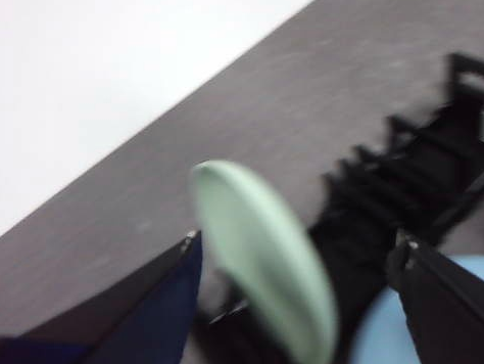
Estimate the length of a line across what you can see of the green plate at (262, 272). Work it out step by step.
Real size ≈ 18.4 cm
Edges: (201, 164), (335, 347)
Size in pixels = √((335 − 201)² + (347 − 164)²) = 227 px
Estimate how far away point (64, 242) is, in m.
0.671
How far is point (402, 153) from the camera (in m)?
0.501
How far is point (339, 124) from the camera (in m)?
0.646
